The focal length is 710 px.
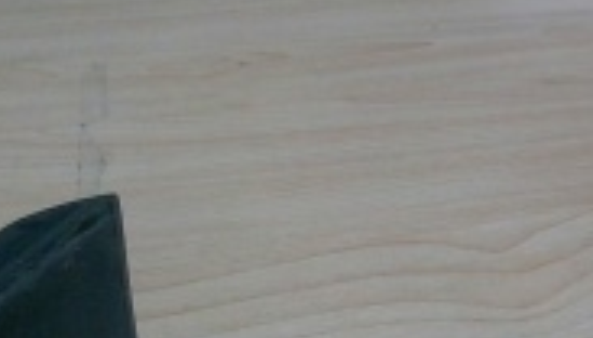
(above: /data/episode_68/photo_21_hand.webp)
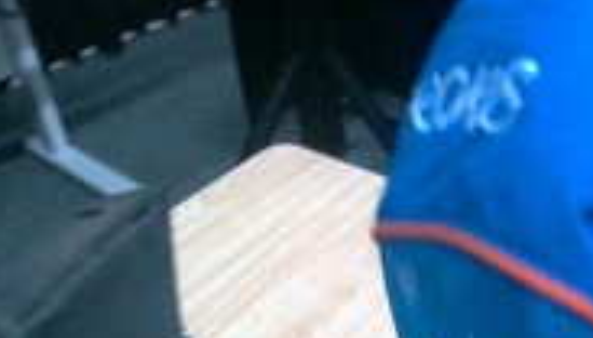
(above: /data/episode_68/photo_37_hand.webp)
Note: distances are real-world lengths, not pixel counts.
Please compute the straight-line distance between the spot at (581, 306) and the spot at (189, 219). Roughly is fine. Approx. 54 centimetres
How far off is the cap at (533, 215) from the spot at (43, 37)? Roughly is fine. Approx. 236 centimetres
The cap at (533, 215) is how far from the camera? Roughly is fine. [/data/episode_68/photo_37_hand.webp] Approx. 10 centimetres
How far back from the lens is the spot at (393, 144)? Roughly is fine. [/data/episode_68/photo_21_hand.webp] Approx. 27 centimetres
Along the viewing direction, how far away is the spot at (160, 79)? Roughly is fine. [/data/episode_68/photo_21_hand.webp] Approx. 32 centimetres
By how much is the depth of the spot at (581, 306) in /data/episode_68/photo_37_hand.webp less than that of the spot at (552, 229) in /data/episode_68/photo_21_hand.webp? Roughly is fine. 12 centimetres
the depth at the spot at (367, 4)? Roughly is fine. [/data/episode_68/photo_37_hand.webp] Approx. 158 centimetres
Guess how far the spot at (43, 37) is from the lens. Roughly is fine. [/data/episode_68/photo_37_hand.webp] Approx. 229 centimetres
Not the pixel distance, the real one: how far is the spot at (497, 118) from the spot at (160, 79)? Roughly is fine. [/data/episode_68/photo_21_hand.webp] Approx. 15 centimetres
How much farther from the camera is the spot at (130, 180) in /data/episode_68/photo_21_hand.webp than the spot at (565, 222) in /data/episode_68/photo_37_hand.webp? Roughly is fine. 16 centimetres
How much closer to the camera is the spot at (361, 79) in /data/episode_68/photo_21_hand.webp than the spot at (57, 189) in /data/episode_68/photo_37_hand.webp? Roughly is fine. 152 centimetres
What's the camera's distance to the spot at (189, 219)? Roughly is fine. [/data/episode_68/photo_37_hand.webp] Approx. 62 centimetres
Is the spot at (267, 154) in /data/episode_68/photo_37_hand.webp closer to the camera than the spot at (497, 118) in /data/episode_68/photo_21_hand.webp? No
